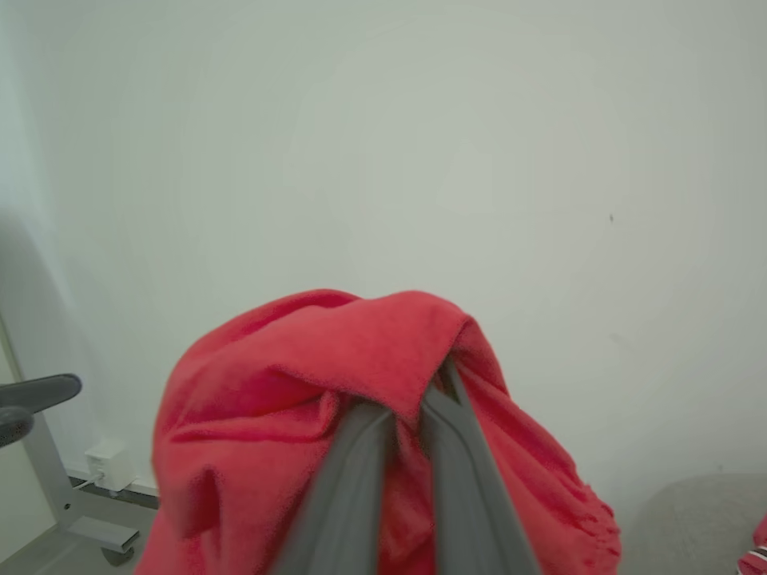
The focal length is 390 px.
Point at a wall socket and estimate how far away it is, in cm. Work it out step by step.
Location: (109, 464)
Edges: (102, 440), (118, 491)
Span in pixels = sqrt((118 - 102)^2 + (491 - 440)^2) = 53 px
Actual span: about 12.3 cm
Depth = focal length * actual span / span in pixels = 390 * 12.3 / 53 = 90.5 cm
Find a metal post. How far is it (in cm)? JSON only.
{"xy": [49, 466], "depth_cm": 73.3}
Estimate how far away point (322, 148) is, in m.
0.545
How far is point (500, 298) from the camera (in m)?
0.532
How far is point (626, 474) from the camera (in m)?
0.552
